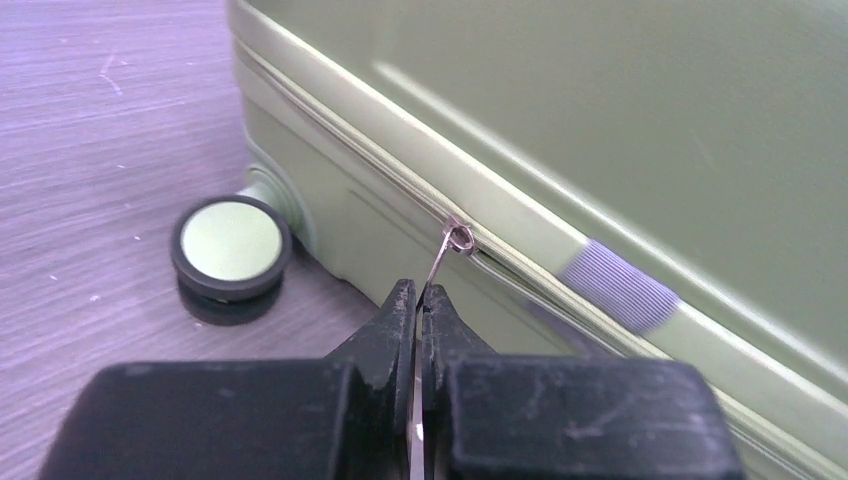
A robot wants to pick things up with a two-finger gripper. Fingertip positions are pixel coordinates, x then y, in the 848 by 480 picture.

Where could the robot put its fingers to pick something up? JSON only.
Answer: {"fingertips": [[153, 252], [307, 242]]}

